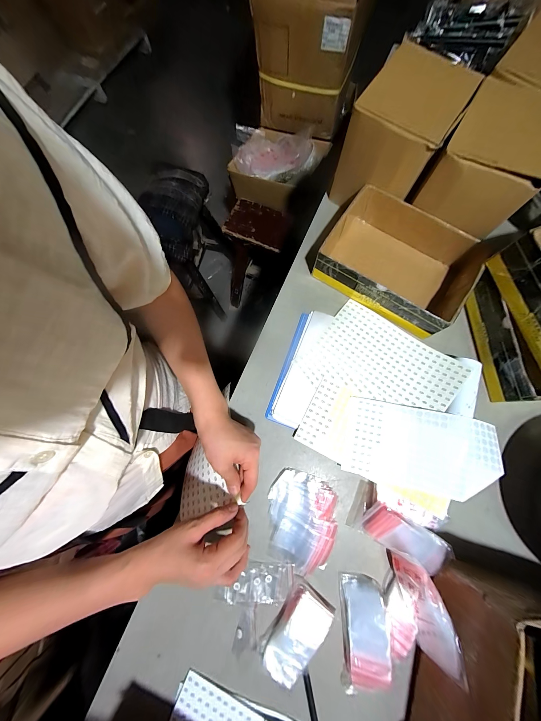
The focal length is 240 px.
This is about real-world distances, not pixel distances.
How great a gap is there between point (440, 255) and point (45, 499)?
27.15 inches

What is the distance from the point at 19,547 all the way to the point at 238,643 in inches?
12.92

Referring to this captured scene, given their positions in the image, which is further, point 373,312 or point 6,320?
point 373,312

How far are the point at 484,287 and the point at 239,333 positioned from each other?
1.110 metres

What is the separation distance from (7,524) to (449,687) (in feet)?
1.694

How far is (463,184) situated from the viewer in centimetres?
36.9

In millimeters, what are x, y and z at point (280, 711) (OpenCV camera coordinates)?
(14, 493, 338)

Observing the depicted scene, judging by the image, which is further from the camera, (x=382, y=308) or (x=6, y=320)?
(x=382, y=308)

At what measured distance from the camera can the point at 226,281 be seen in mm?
1363

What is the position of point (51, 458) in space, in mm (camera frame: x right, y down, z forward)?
(-168, 75, 184)

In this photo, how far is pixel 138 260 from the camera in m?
0.241

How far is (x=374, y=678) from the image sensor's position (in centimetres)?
32.2

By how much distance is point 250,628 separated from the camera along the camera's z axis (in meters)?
0.358

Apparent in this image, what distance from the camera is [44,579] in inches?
10.86

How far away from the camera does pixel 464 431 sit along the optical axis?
0.369 metres

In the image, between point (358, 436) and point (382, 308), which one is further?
point (382, 308)

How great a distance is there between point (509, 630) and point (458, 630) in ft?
0.245

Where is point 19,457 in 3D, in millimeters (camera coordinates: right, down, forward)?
(-172, 66, 164)

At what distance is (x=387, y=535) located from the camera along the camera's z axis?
36.0cm

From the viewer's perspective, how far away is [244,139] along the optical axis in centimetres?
92.0

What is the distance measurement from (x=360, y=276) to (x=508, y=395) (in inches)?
12.28

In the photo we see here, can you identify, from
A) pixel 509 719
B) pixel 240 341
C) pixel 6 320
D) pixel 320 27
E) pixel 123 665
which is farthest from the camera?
pixel 240 341

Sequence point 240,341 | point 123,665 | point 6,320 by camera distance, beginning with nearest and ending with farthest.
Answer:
1. point 6,320
2. point 123,665
3. point 240,341
